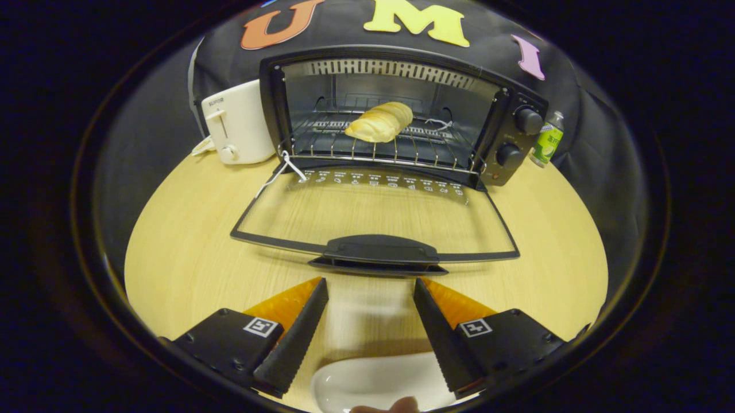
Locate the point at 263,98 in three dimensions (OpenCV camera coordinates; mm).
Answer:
(-119, -146, 141)

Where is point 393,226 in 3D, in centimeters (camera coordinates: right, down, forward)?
(2.1, 1.4, 18.7)

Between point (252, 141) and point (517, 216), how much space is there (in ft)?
1.279

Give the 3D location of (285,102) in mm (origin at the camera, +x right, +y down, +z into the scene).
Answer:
(-98, -144, 159)

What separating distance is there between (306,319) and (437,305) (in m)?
0.080

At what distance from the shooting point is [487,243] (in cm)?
17.6

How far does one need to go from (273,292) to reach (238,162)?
236 mm

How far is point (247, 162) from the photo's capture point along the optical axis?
237mm

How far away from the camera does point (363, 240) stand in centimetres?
12.8

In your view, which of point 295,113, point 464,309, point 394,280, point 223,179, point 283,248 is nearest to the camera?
point 464,309

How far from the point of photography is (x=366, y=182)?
0.750 feet

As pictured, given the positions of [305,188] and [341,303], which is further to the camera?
[305,188]

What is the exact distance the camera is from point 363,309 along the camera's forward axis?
0.133 m

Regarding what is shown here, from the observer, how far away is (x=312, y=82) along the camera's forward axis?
8.08 inches

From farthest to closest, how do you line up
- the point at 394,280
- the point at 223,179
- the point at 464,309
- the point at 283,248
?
1. the point at 223,179
2. the point at 394,280
3. the point at 283,248
4. the point at 464,309

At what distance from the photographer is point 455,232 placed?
18.5 centimetres

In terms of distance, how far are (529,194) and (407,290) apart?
0.280 metres

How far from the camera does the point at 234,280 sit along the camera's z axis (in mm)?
137

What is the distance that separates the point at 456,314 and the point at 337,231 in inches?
5.32

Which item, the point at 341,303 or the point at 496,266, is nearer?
the point at 341,303

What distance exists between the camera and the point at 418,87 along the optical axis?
0.950 feet

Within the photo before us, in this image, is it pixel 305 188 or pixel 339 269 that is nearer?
pixel 339 269

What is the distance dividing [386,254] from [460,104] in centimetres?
26.9
